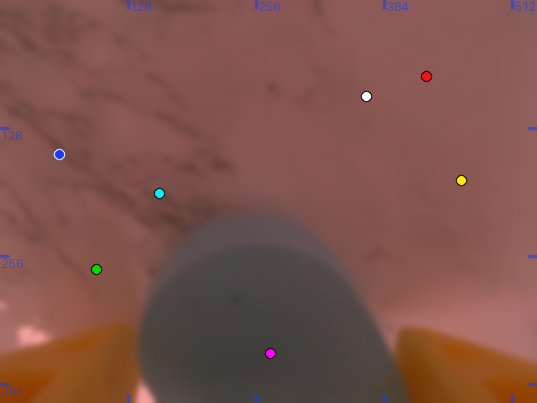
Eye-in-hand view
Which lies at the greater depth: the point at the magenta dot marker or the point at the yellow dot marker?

the point at the yellow dot marker

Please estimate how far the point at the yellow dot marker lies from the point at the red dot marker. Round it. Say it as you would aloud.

two centimetres

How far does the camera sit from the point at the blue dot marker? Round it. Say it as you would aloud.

eight centimetres

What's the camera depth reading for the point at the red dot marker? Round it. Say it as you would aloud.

nine centimetres

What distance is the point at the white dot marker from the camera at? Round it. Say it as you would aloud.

nine centimetres

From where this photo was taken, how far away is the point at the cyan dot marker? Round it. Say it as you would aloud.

nine centimetres

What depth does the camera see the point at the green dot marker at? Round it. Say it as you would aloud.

nine centimetres

